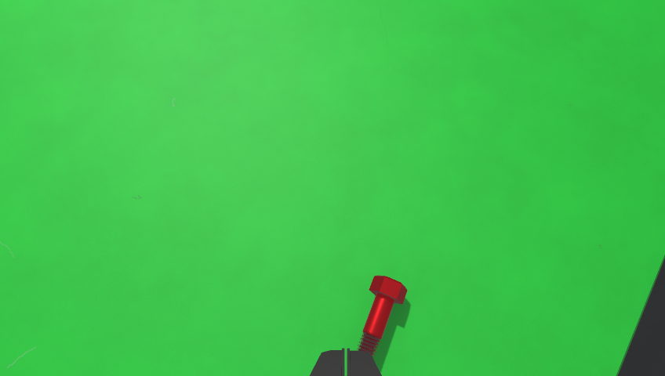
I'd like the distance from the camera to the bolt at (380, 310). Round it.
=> 9 inches.
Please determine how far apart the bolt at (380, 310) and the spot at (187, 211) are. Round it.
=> 6 inches.
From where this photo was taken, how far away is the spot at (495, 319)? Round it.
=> 9 inches.
